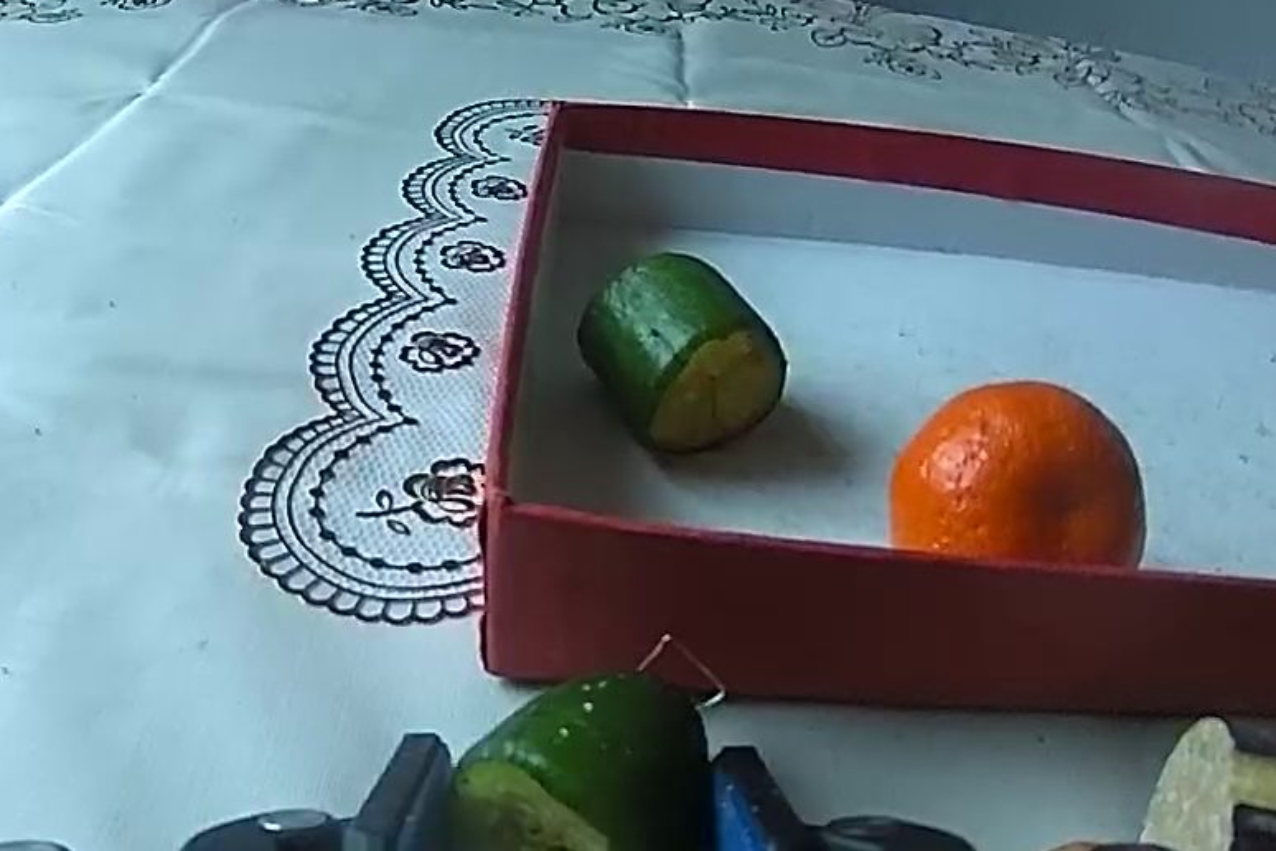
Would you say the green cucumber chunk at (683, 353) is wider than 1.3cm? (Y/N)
Y.

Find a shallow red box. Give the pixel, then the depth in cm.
(1116, 642), 17.8cm

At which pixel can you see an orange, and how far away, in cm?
(1017, 472), 18.3cm

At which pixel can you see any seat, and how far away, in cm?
Not in this picture.

